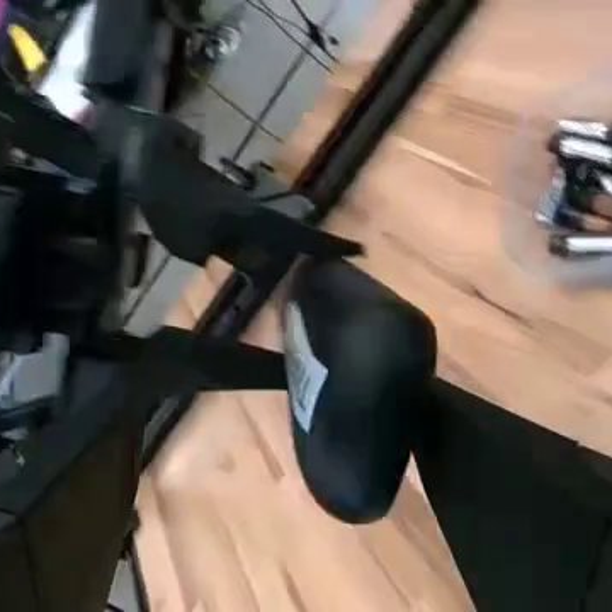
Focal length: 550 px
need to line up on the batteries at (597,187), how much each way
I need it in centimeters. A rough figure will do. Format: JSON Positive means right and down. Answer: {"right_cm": 24, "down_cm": 0}
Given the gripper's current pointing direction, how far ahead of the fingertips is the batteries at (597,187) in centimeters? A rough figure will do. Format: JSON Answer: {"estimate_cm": 28}
